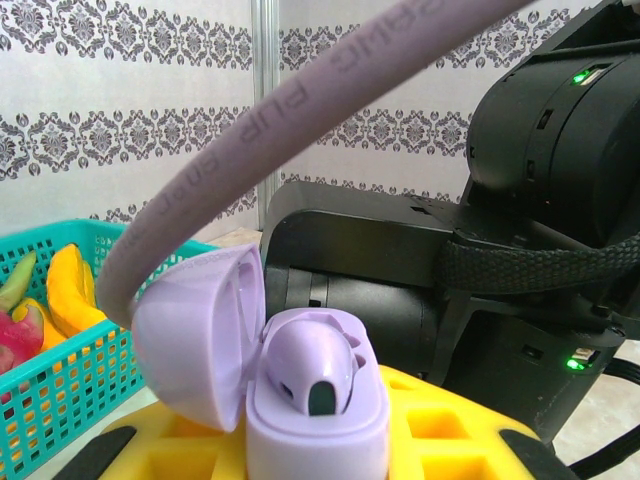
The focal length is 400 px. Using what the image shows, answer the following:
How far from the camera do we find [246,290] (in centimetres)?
7.8

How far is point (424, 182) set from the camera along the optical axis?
67.6 cm

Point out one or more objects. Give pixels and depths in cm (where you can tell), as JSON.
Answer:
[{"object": "case lid", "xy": [195, 340], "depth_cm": 5.2}, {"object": "lilac charging case", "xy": [318, 430], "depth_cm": 4.9}, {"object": "purple cable", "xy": [300, 120]}]

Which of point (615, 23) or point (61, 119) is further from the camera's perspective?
point (61, 119)

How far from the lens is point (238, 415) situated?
0.061m

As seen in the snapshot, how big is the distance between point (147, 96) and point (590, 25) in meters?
0.570

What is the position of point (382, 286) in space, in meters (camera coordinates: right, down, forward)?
(0.020, 0.013, 0.116)

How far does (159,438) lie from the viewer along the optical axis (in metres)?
0.061

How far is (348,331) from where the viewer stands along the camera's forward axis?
7.5 cm

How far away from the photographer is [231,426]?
0.058 meters

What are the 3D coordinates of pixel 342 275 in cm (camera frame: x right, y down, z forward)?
(0.8, 0.9, 11.4)

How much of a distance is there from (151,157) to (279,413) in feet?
2.016

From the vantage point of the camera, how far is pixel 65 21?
0.459 meters

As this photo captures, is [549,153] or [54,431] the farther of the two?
[54,431]

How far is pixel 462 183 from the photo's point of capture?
644 millimetres

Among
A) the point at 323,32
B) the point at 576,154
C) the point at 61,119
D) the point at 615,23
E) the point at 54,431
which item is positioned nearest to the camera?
the point at 576,154

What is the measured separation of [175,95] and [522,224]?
1.951 feet

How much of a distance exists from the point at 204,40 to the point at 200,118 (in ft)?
0.404
